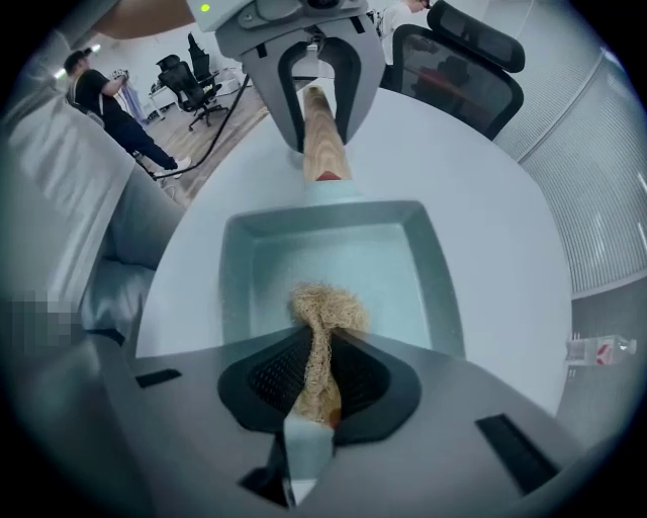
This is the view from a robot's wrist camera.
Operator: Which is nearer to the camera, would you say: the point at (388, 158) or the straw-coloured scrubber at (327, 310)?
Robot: The straw-coloured scrubber at (327, 310)
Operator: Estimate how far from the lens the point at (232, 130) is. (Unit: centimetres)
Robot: 119.1 centimetres
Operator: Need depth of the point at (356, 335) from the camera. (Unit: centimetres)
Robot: 9.6 centimetres
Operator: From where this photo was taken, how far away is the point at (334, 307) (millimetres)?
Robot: 114 millimetres
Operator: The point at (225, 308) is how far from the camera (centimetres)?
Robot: 9.0 centimetres
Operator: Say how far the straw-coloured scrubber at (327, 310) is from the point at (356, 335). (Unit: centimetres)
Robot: 2.9 centimetres
